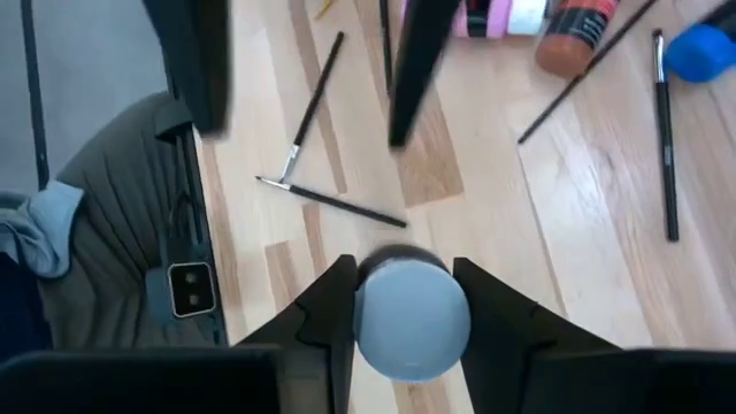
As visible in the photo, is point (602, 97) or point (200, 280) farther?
point (200, 280)

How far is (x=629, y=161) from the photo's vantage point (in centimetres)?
24.8

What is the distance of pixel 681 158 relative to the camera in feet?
0.79

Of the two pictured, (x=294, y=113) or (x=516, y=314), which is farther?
(x=294, y=113)

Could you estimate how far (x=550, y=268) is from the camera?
0.26 metres

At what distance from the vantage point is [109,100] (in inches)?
60.36

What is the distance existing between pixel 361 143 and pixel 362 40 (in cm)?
8.7

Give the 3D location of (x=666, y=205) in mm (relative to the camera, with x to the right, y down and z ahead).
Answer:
(193, -2, 240)

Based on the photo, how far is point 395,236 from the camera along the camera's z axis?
0.961 feet

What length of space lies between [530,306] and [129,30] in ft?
6.33

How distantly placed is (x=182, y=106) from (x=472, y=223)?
290mm

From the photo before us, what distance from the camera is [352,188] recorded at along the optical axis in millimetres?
307

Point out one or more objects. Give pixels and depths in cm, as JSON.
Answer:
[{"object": "brushes", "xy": [331, 201], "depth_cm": 30.9}, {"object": "small white-capped paint bottle", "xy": [411, 316], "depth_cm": 8.1}]

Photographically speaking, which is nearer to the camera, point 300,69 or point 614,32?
point 614,32

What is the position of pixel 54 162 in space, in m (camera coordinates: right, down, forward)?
(-1.353, -0.197, 1.603)

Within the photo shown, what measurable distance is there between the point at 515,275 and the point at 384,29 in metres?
0.22

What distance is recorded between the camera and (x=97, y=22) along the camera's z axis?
159.1cm

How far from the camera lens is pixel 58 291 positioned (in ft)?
1.93
